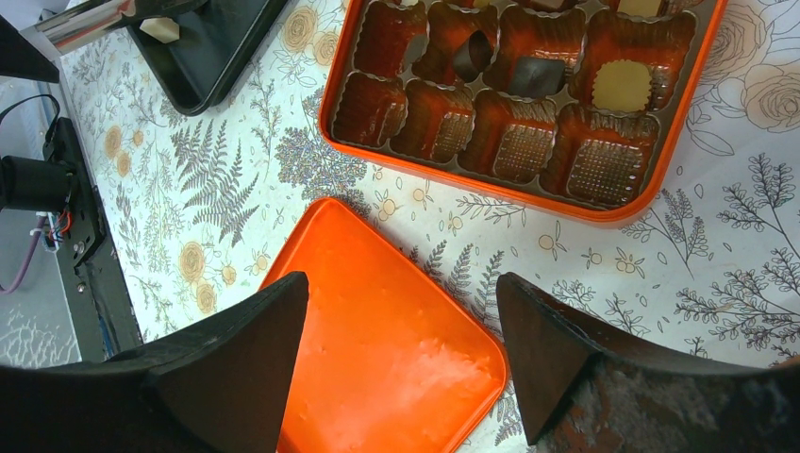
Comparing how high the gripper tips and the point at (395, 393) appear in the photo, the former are higher.
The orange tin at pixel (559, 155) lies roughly 11 centimeters from the fingertips.
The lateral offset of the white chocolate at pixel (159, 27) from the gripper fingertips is 25 centimeters to the left.
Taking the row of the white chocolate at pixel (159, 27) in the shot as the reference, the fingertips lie below it.
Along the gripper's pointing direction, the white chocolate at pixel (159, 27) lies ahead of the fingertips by 34 centimeters.
